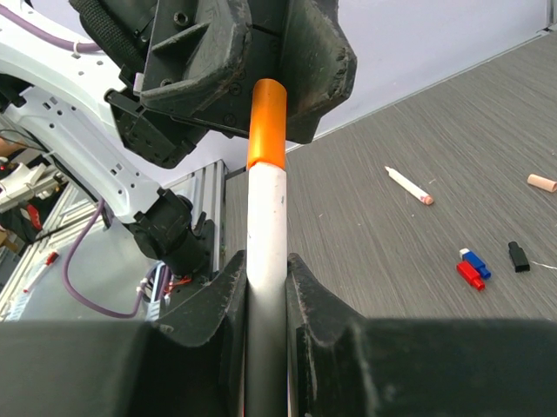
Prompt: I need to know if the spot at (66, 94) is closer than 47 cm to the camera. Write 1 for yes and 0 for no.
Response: 1

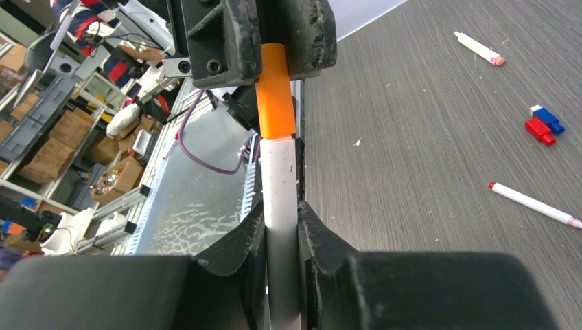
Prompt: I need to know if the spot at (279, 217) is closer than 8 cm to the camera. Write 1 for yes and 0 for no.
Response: 0

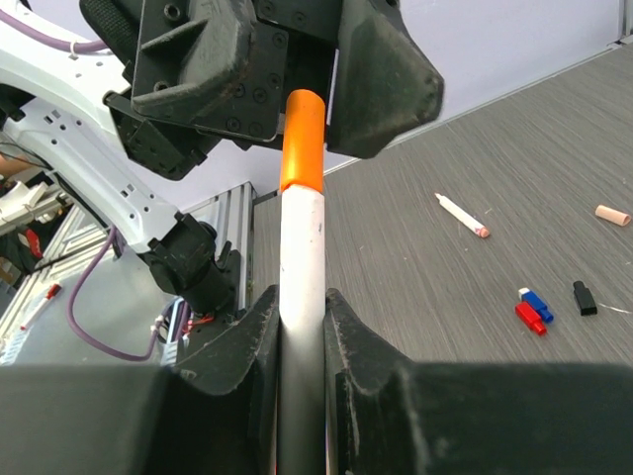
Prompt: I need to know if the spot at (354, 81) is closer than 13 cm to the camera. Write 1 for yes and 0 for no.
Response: 0

